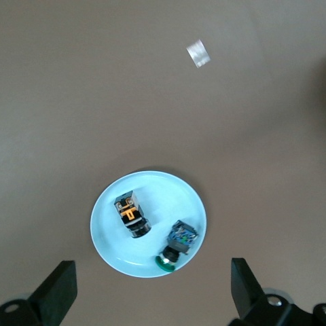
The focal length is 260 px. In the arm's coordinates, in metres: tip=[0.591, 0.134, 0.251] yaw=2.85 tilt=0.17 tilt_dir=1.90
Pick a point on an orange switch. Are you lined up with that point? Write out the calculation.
Orange switch: at (130, 214)
Going straight down, the gripper lands at: (149, 171)
Gap right in the image ≈ -0.031 m
Gap up in the image ≈ -0.059 m
Image right, in the arm's axes = (cos(yaw), sin(yaw)) = (cos(2.85), sin(2.85)) = (-0.958, 0.287)
Image up, in the arm's axes = (-sin(yaw), cos(yaw)) = (-0.287, -0.958)
Move = gap right × image right + gap up × image up = -0.031 × (-0.958, 0.287) + (-0.059) × (-0.287, -0.958) = (0.047, 0.048) m
New position = tip + move = (0.591, 0.134) + (0.047, 0.048) = (0.638, 0.182) m
Length of the move = √(0.047² + 0.048²) = 0.067 m
Lined up (within 0.02 m)? 0.067 ≥ 0.02, so no
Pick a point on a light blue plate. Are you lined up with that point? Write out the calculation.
Light blue plate: at (155, 187)
Going straight down, the gripper lands at: (149, 171)
Gap right in the image ≈ 0.010 m
Gap up in the image ≈ -0.030 m
Image right, in the arm's axes = (cos(yaw), sin(yaw)) = (cos(2.85), sin(2.85)) = (-0.958, 0.287)
Image up, in the arm's axes = (-sin(yaw), cos(yaw)) = (-0.287, -0.958)
Move = gap right × image right + gap up × image up = 0.010 × (-0.958, 0.287) + (-0.030) × (-0.287, -0.958) = (-0.001, 0.032) m
New position = tip + move = (0.591, 0.134) + (-0.001, 0.032) = (0.590, 0.166) m
Length of the move = √((-0.001)² + 0.032²) = 0.032 m
Lined up (within 0.02 m)? 0.032 ≥ 0.02, so no
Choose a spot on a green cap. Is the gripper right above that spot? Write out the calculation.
Green cap: at (178, 243)
Going straight down, the gripper lands at: (149, 171)
Gap right in the image ≈ 0.041 m
Gap up in the image ≈ -0.116 m
Image right, in the arm's axes = (cos(yaw), sin(yaw)) = (cos(2.85), sin(2.85)) = (-0.958, 0.287)
Image up, in the arm's axes = (-sin(yaw), cos(yaw)) = (-0.287, -0.958)
Move = gap right × image right + gap up × image up = 0.041 × (-0.958, 0.287) + (-0.116) × (-0.287, -0.958) = (-0.006, 0.123) m
New position = tip + move = (0.591, 0.134) + (-0.006, 0.123) = (0.585, 0.257) m
Length of the move = √((-0.006)² + 0.123²) = 0.123 m
Lined up (within 0.02 m)? 0.123 ≥ 0.02, so no
